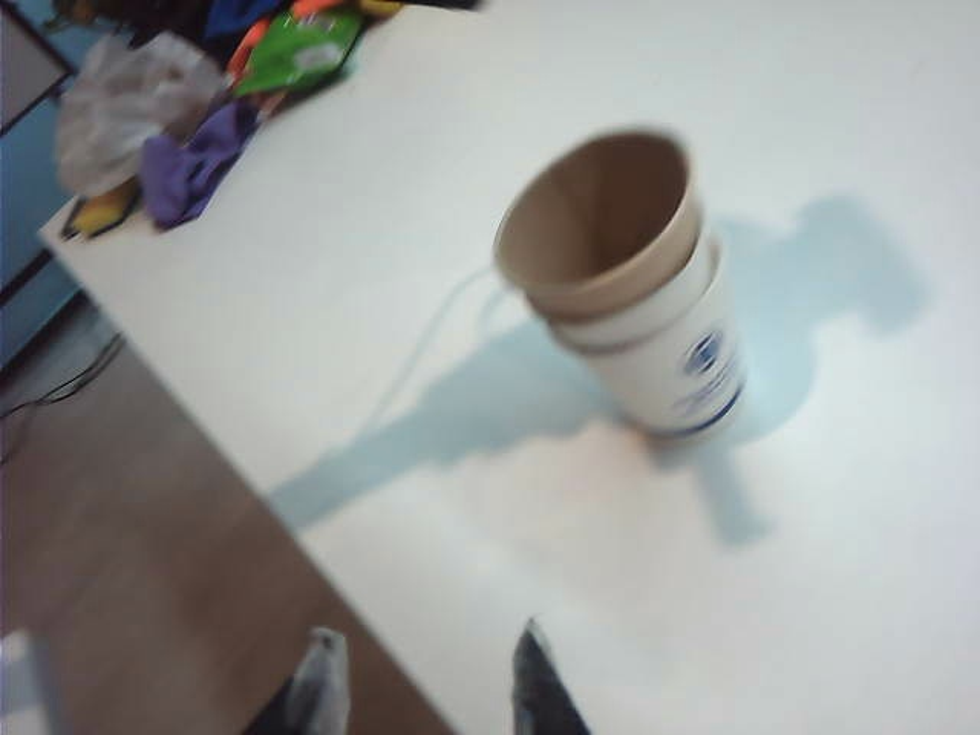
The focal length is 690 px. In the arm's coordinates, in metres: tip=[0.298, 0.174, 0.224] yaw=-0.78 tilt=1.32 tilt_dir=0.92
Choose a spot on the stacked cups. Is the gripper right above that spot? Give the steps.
Stacked cups: at (637, 293)
Spot straight below the gripper: below the image
Gap right in the image ≈ 0.019 m
Gap up in the image ≈ 0.141 m
Image right, in the arm's axes = (cos(yaw), sin(yaw)) = (cos(-0.78), sin(-0.78)) = (0.711, -0.703)
Image up, in the arm's axes = (-sin(yaw), cos(yaw)) = (0.703, 0.711)
Move = gap right · image right + gap up · image up = 0.019 · (0.711, -0.703) + 0.141 · (0.703, 0.711) = (0.113, 0.087) m
Target = tip + move = (0.298, 0.174) + (0.113, 0.087) = (0.411, 0.261) m
Distance to move = √(0.113² + 0.087²) = 0.143 m
Lined up (within 0.02 m)? 0.143 ≥ 0.02, so no
